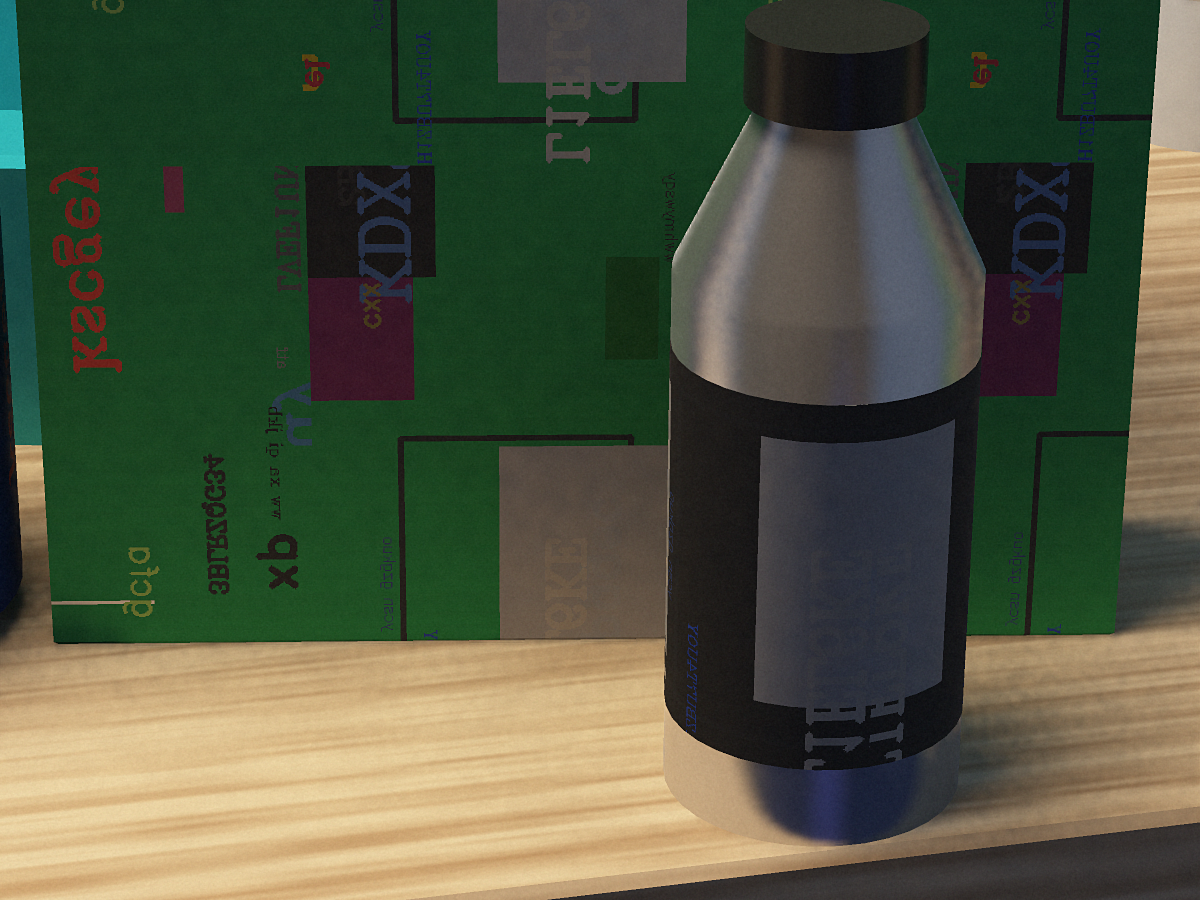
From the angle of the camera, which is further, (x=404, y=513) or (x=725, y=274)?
(x=404, y=513)

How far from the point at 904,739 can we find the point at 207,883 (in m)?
0.120

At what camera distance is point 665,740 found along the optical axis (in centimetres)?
65.8

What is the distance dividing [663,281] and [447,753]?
0.308 feet

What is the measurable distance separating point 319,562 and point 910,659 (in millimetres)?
127

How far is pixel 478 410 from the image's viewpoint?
689mm

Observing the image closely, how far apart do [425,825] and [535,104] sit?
0.129 metres

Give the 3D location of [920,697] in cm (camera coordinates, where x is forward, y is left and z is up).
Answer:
(63.6, -5.4, -4.2)

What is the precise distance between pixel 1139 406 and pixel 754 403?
22.2cm

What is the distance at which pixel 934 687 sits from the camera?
63.8cm

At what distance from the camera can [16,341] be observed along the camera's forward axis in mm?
779

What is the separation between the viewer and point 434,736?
2.215 ft

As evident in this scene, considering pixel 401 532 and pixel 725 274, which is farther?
pixel 401 532

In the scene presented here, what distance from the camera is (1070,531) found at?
703 millimetres

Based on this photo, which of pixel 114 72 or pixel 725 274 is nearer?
pixel 725 274

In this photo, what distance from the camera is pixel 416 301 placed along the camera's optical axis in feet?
2.229

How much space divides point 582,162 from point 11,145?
31.5 centimetres

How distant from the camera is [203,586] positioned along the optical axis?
70.2 cm

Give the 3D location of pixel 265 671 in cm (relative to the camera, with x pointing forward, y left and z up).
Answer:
(69.7, 6.2, -4.1)

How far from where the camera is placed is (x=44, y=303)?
67.7 centimetres

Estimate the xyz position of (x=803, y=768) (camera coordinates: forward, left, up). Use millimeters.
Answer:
(635, -34, -54)
